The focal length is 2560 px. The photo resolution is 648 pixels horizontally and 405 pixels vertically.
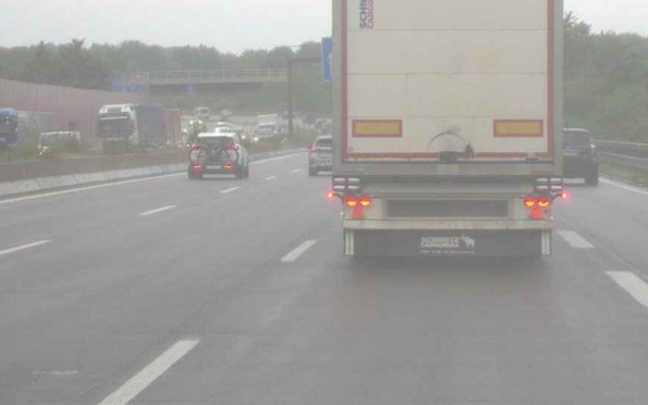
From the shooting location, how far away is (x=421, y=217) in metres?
27.8

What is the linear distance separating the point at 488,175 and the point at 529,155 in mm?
492

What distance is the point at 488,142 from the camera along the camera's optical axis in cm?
2774

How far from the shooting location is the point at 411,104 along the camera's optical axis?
2775 centimetres

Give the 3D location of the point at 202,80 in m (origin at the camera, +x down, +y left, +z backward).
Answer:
(-1.31, 1.31, -27.71)

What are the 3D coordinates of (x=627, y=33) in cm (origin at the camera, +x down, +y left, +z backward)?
(-182, -328, -2754)

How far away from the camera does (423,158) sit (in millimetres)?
27784

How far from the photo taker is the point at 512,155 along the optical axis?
90.9ft

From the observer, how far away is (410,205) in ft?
91.1

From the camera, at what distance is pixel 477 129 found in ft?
91.0

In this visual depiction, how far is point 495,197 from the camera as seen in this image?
90.5 feet

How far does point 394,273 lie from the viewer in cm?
2779

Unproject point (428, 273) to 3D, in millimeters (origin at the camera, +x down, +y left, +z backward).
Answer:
(766, -1130, -27742)
